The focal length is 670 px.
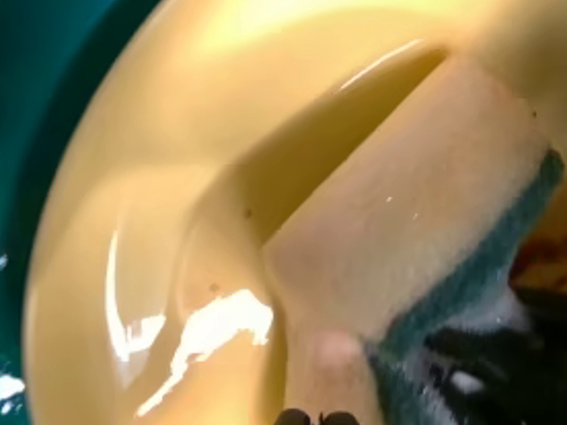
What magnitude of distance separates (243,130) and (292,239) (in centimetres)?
2.3

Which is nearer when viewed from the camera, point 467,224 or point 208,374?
point 467,224

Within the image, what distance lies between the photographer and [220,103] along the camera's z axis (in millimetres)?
123

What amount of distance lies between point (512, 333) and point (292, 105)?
0.062m

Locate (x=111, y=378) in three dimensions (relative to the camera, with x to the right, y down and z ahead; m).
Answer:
(-0.034, 0.033, 0.135)

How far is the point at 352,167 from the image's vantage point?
12.2 cm

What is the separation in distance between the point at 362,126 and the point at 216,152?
0.102ft

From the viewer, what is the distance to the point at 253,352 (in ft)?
0.480

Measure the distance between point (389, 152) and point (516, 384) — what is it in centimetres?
4.8

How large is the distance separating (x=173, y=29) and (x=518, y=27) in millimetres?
73

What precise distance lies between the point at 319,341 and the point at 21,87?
6.9 cm

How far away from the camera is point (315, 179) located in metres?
0.137

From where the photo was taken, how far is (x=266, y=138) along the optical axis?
0.430 feet

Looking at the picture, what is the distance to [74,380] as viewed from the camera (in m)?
0.129

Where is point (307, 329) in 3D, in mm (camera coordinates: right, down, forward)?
(5, 22, 126)

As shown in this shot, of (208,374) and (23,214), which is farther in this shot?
(208,374)

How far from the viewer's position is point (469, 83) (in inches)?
4.92

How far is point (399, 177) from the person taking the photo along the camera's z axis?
0.120 meters

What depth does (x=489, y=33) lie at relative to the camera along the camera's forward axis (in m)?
0.137

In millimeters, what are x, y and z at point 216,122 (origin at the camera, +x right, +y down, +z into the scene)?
(-12, -17, 124)
